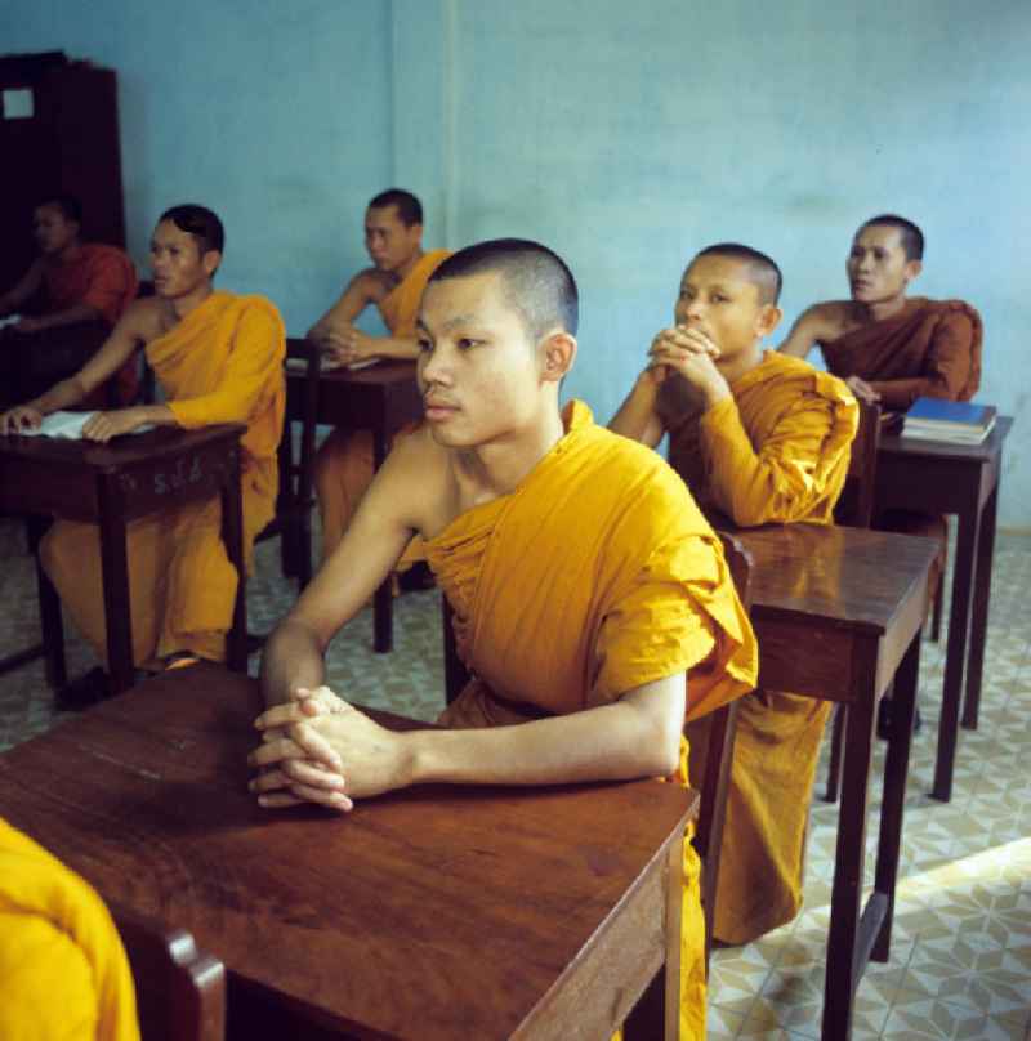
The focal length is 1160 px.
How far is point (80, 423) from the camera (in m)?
3.109
